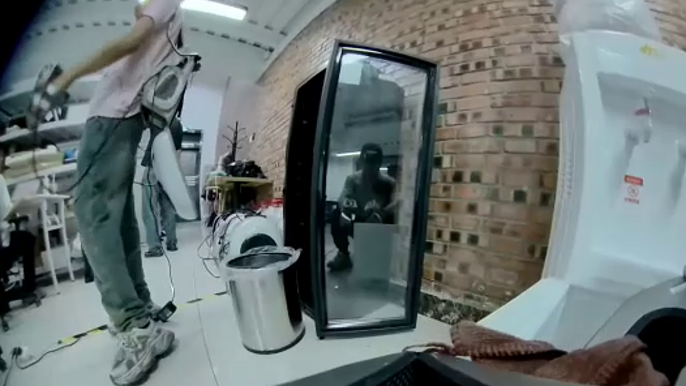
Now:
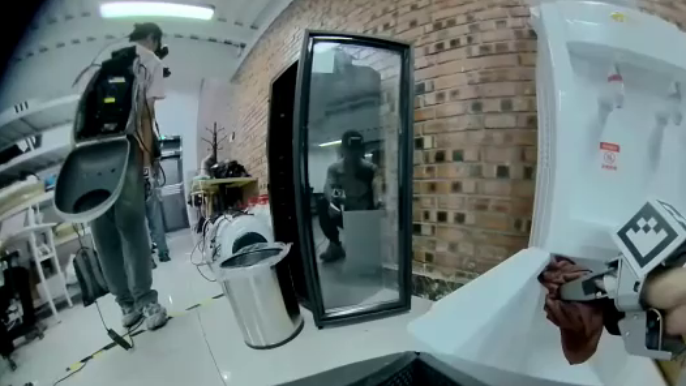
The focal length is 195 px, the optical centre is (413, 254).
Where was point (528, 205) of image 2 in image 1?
[544, 232]
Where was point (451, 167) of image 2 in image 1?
[468, 188]
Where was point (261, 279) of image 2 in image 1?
[266, 283]
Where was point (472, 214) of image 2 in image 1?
[486, 236]
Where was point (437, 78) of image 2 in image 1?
[460, 99]
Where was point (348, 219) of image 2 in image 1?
[359, 231]
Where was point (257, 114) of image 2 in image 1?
[279, 117]
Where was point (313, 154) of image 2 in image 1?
[331, 163]
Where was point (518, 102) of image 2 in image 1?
[539, 128]
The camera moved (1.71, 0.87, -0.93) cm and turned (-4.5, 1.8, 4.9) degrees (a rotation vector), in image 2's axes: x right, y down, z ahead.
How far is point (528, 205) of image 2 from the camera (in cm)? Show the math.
Match in image 1: (544, 232)
Lens distortion: too large to triangulate
Depth by eye ≈ 61.3 cm
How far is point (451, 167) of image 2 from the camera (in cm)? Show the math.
Match in image 1: (468, 188)
Lens distortion: small
Corrected for the turn = (468, 188) rotated by (4.5, -1.8, -4.9) degrees = (456, 167)
Parallax in x = 456 − 451 = 5 px, too small to triangulate
Depth by eye ≈ 71.5 cm
